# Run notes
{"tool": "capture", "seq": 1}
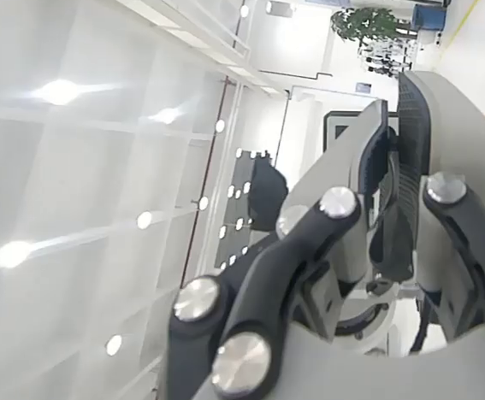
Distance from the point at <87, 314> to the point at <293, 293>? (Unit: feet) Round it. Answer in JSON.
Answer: {"value_ft": 21}
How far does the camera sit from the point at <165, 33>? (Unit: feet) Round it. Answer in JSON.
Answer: {"value_ft": 20}
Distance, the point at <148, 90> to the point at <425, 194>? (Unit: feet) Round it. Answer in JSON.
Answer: {"value_ft": 21}
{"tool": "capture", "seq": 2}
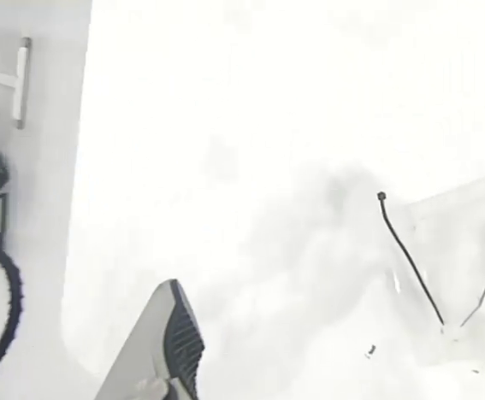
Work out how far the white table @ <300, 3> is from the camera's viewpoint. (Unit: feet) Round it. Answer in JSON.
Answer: {"value_ft": 1}
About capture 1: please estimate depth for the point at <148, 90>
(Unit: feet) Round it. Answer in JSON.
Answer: {"value_ft": 20}
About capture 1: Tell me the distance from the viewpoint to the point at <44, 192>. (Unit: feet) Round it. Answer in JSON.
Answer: {"value_ft": 18}
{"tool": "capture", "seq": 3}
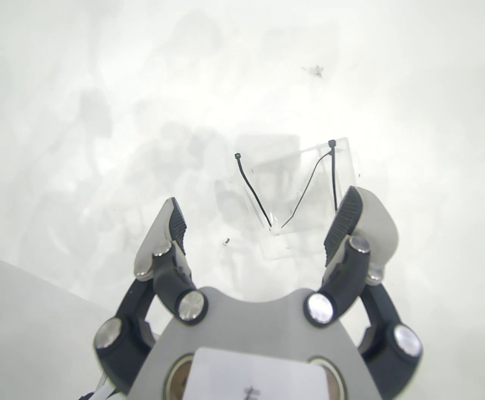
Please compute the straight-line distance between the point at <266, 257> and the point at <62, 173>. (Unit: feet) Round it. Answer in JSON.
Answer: {"value_ft": 1}
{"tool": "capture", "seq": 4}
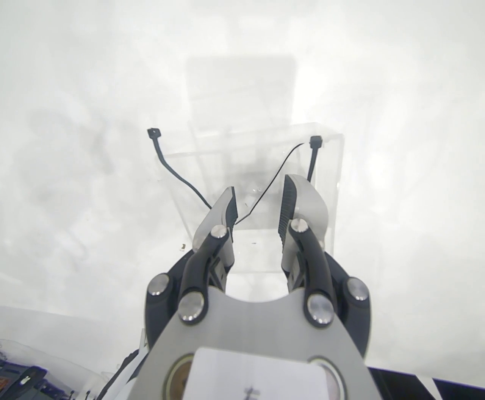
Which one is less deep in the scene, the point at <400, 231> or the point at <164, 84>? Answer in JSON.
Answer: {"value": "point at <164, 84>"}
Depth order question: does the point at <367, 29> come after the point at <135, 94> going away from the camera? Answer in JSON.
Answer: {"value": false}
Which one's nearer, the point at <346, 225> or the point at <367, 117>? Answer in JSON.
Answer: {"value": "point at <367, 117>"}
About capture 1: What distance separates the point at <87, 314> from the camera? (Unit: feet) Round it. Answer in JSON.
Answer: {"value_ft": 20}
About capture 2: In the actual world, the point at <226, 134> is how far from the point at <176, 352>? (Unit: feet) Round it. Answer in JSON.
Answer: {"value_ft": 1}
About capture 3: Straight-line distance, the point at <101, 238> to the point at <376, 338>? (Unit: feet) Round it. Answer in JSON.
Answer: {"value_ft": 1}
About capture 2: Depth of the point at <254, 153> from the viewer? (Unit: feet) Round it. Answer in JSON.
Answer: {"value_ft": 1}
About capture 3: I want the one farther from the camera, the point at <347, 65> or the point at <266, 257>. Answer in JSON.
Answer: {"value": "point at <266, 257>"}
